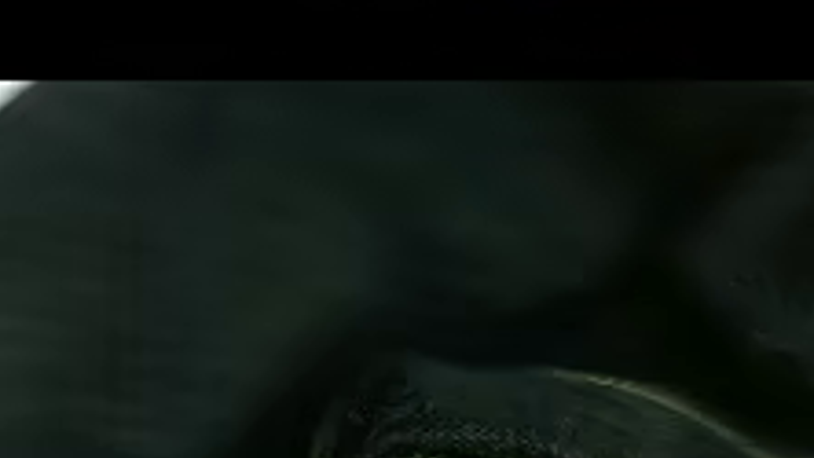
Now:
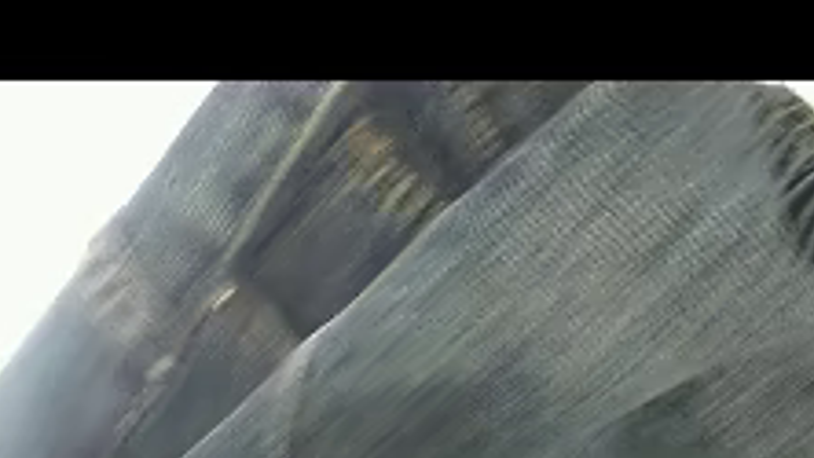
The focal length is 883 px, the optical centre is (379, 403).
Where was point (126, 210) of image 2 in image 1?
out of view
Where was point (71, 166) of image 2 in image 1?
out of view
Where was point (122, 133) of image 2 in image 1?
out of view
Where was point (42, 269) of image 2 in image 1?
out of view
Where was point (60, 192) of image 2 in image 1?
out of view
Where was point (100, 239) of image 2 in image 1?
out of view
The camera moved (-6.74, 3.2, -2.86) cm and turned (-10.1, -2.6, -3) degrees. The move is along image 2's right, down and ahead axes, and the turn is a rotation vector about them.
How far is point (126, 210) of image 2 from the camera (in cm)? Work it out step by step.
Same point in image 1: out of view, so can't triangulate
Depth by eye ~ 24.1 cm
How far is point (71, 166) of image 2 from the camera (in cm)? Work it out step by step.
Same point in image 1: out of view, so can't triangulate
Depth by eye ~ 23.9 cm
